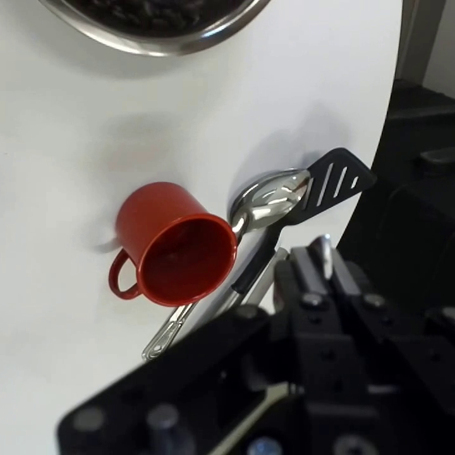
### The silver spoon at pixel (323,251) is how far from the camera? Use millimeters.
about 164 mm

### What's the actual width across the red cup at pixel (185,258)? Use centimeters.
about 10.4 cm

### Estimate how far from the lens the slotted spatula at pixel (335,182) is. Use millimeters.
about 455 mm

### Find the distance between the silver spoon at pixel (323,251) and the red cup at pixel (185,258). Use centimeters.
about 26.0 cm

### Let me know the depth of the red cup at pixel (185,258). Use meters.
about 0.413 m

